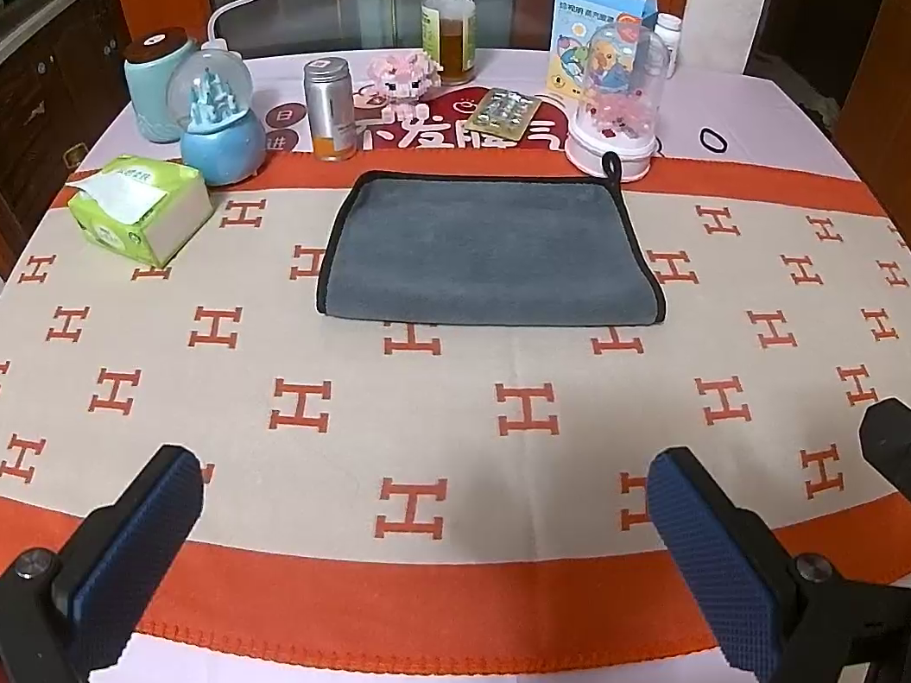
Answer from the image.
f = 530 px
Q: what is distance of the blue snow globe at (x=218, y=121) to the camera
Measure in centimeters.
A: ~53 cm
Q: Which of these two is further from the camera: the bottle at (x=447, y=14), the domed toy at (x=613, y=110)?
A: the bottle
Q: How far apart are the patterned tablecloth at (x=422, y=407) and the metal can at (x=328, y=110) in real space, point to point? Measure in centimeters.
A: ~34 cm
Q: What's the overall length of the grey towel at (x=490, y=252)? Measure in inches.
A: ~12 in
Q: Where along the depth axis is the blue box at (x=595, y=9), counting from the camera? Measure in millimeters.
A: ~572 mm
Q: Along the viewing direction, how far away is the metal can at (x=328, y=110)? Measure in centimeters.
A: ~54 cm
